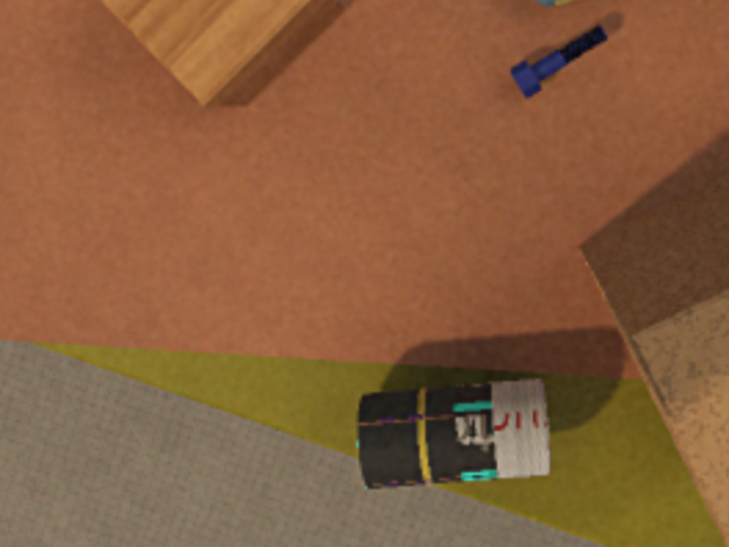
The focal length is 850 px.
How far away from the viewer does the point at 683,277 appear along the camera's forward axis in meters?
0.151

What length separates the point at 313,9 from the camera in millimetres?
204

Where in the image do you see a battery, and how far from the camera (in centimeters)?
(454, 435), 22.0 centimeters

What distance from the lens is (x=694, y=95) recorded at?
0.218m

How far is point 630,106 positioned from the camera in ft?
0.725

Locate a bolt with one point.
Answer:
(556, 62)

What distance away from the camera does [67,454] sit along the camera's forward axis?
4.386 ft

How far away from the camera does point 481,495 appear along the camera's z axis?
24.9cm

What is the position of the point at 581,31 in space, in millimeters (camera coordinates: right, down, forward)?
(58, -64, 220)

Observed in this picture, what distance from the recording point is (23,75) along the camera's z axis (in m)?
0.246

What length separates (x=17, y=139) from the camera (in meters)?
0.250

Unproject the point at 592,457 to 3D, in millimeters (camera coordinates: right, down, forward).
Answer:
(67, 54, 241)
